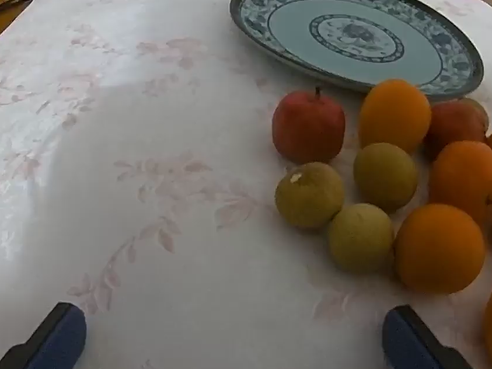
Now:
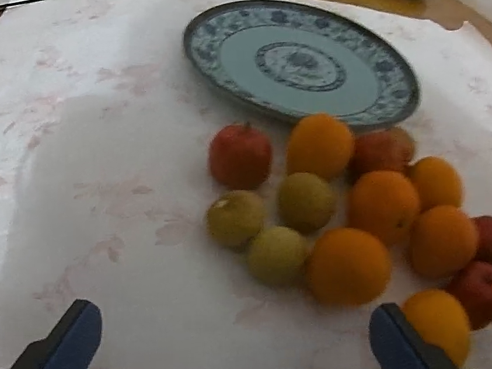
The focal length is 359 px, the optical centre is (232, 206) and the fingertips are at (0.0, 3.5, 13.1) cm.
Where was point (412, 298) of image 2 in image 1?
out of view
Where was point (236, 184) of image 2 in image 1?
[306, 157]
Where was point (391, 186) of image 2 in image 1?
[477, 157]
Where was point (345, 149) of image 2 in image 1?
[423, 119]
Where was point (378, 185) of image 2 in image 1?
[463, 156]
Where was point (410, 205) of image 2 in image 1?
out of view
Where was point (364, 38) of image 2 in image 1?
[417, 11]
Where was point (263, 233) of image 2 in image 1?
[344, 212]
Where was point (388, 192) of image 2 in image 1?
[475, 164]
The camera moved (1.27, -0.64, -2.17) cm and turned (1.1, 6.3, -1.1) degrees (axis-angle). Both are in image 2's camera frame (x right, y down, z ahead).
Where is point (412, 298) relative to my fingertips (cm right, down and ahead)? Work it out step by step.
In image 1: out of view, so can't triangulate
Depth by eye ≈ 12.8 cm
Right of the camera ≈ 7.3 cm
Down from the camera ≈ 3.7 cm
From the fingertips = (right, down, depth) - fingertips = (7.3, 3.7, 12.8) - (0.0, 3.5, 13.1) = (7.3, 0.2, -0.3) cm
Between the fingers? no
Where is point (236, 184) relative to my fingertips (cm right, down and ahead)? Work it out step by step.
In image 1: (306, 157)
Lens distortion: too large to triangulate
Depth by eye ≈ 16.8 cm
Right of the camera = (x - centre x) * depth / focal length = (236 - 232) * 16.8 / 359 = 0.2 cm
Down from the camera = (y - centre y) * depth / focal length = (184 - 206) * 16.8 / 359 = -1.0 cm
From the fingertips = (right, down, depth) - fingertips = (0.2, -1.0, 16.8) - (0.0, 3.5, 13.1) = (0.2, -4.5, 3.7) cm
Between the fingers? no
